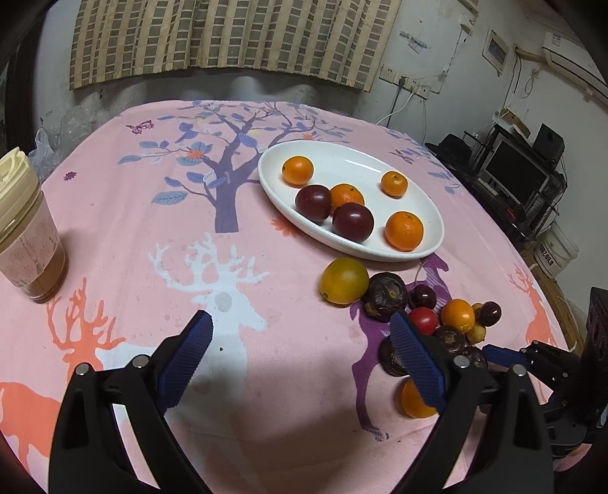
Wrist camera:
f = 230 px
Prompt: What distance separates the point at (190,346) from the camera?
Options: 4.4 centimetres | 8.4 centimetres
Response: 8.4 centimetres

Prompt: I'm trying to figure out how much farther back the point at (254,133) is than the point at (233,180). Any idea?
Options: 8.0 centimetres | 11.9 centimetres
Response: 11.9 centimetres

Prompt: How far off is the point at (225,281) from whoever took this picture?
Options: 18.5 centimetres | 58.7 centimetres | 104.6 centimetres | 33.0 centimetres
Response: 18.5 centimetres

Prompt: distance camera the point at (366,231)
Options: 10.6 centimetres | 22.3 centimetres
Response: 22.3 centimetres

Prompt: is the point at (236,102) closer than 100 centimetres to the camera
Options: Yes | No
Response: Yes

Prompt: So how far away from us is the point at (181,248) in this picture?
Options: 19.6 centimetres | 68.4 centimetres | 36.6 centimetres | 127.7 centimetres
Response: 19.6 centimetres

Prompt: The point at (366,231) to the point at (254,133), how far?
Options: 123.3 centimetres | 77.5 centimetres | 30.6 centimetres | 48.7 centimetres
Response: 30.6 centimetres

